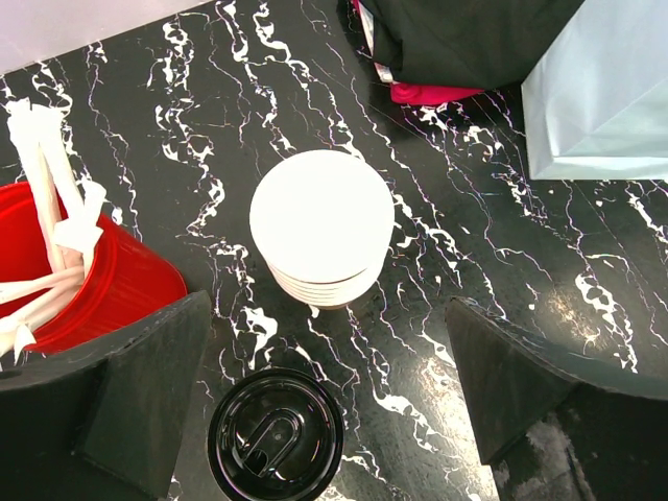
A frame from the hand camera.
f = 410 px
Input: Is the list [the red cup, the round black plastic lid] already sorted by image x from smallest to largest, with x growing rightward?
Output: yes
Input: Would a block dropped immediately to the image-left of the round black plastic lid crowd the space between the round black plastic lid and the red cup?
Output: yes
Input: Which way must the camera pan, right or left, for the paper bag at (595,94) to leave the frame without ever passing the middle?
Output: left
